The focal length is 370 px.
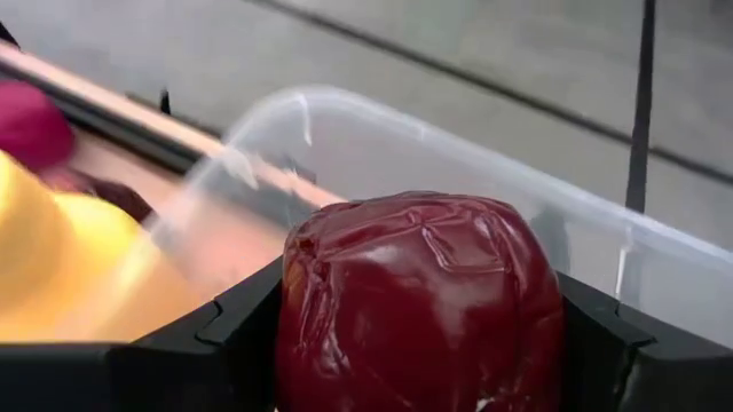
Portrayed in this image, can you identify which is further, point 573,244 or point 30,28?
point 30,28

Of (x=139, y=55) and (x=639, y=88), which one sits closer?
(x=139, y=55)

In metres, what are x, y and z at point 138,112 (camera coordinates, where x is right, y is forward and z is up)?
(-0.200, 0.322, 0.083)

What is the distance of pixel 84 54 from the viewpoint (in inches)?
57.27

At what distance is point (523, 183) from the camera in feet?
1.114

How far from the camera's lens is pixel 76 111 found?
310 mm

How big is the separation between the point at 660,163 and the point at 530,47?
0.817 metres

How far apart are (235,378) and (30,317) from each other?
7.2 cm

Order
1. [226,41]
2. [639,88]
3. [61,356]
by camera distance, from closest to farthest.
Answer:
[61,356] < [226,41] < [639,88]

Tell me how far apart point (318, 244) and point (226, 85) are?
1569 millimetres

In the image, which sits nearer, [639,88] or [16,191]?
[16,191]

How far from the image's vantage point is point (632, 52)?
196.1 cm

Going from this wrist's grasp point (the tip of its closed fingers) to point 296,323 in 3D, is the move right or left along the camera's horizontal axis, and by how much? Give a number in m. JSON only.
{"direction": "left", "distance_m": 0.024}

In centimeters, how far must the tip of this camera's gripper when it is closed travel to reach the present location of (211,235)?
21.5

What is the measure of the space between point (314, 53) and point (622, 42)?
5.500ft

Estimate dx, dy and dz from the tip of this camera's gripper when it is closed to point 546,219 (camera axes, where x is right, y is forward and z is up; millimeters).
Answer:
(146, 212, 8)

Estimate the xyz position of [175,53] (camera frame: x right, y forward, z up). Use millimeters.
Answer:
(-788, 1517, 634)

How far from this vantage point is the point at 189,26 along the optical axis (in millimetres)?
1606

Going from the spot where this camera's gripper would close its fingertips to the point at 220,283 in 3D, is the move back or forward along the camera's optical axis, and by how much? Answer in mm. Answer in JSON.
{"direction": "forward", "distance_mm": 154}

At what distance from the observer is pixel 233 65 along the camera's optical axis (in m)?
1.523

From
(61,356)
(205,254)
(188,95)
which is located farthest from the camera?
(188,95)

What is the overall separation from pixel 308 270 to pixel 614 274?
31.5 cm

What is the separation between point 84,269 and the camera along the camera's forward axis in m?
0.106

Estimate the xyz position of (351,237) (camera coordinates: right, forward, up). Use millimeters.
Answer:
(-3, 74, -6)

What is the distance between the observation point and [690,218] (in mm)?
1428

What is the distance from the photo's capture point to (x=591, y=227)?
31.9 centimetres

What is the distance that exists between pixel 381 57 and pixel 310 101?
1.461 meters
